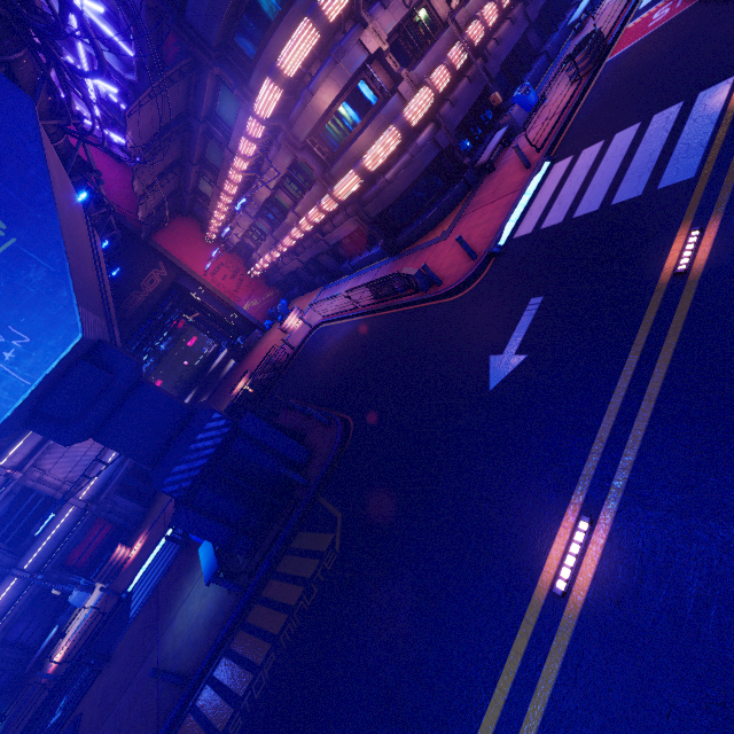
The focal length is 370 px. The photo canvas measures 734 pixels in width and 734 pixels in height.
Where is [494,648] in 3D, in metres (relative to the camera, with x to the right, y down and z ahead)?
(1.92, 4.22, 5.50)

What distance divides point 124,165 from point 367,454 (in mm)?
34344

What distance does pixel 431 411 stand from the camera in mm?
10016

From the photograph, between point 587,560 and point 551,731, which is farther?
point 587,560

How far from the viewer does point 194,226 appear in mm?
33375

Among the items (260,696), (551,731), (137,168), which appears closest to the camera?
(551,731)

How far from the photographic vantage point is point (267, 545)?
11.7 m

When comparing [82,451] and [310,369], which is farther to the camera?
[82,451]

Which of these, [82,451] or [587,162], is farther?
[82,451]

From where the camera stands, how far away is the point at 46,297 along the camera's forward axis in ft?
25.5

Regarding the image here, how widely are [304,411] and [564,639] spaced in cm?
1179

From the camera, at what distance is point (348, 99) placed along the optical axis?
16.0 m

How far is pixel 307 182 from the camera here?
20.2 metres

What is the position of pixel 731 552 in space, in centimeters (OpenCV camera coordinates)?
(428, 218, 432)

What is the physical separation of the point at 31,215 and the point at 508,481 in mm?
11057

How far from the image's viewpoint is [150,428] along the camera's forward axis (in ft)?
37.7

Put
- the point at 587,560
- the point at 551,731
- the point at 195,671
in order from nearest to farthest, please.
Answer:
the point at 551,731
the point at 587,560
the point at 195,671

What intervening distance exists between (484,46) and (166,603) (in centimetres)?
2841

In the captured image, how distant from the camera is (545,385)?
7738mm

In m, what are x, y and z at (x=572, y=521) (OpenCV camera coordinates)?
(3.23, 2.42, 5.77)

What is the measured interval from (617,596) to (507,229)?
37.1 ft

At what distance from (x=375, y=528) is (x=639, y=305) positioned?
745 cm

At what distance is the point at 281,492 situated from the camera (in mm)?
12742
